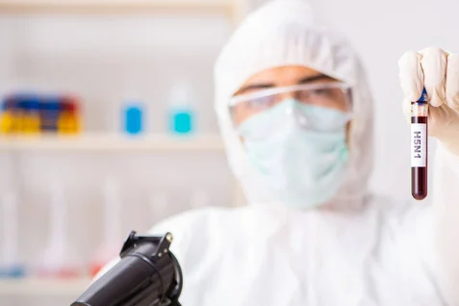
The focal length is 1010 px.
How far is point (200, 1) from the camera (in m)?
1.669
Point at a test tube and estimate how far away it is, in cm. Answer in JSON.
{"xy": [419, 147], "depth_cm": 94.2}
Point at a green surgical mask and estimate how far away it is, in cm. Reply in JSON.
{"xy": [297, 153], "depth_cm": 124.1}
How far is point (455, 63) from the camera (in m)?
0.964
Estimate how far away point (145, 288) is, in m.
1.003
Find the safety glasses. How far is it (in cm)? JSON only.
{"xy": [300, 96], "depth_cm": 125.5}
